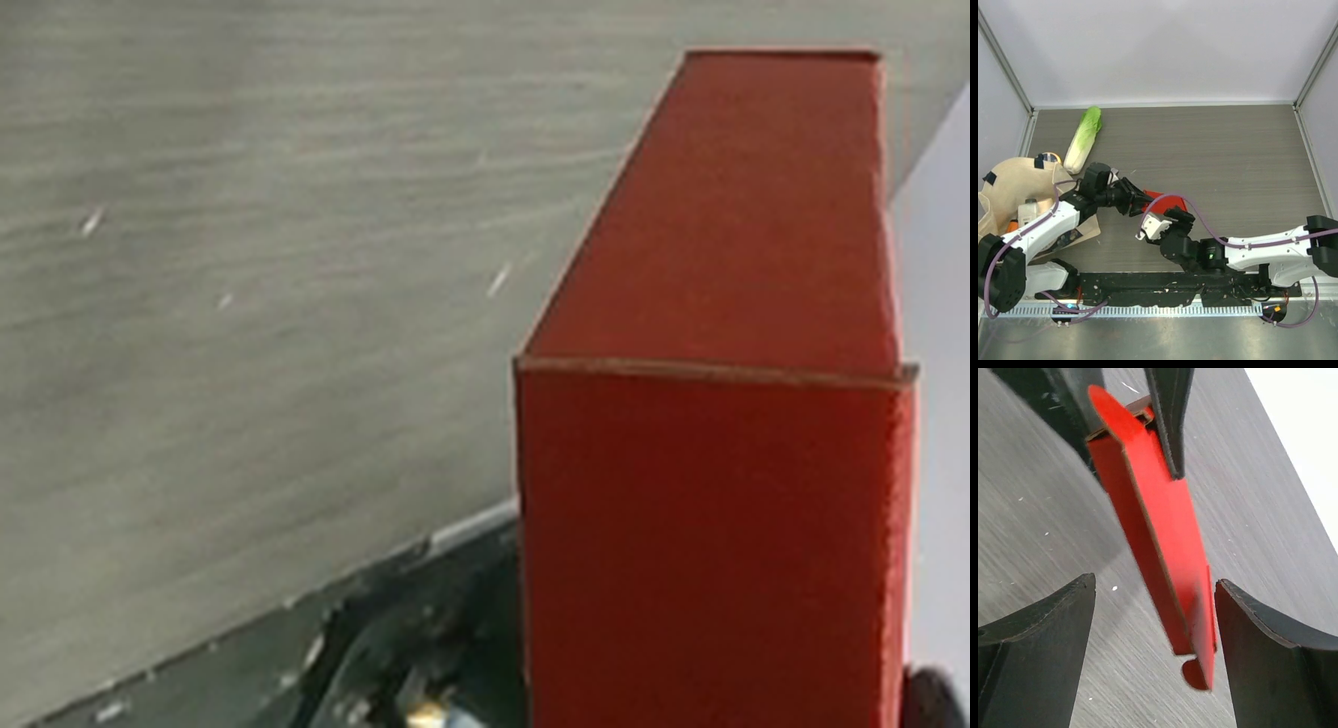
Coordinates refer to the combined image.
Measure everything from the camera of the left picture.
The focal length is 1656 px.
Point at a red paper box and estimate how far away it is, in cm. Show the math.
Position in the image: (716, 561)
Opposite edges: (534, 693), (900, 693)
Apparent size = 900 - 534 = 366 px
Real size ~ 2.4 cm
Distance from the camera = focal length * real size / apparent size = 1656 * 2.4 / 366 = 10.9 cm
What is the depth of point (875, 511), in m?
0.103
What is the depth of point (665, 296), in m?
0.112
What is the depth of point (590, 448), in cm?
10.4
